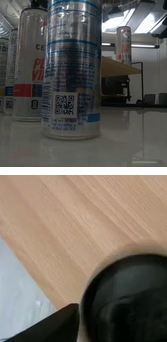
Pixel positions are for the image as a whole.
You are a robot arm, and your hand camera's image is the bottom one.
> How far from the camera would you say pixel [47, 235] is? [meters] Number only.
0.266
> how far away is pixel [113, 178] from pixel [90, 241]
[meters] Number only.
0.081
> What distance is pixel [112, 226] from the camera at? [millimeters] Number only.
261
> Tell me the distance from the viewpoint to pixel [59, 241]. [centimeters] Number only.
26.4
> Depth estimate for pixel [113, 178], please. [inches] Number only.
10.8
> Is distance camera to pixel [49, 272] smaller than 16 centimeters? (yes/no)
No.
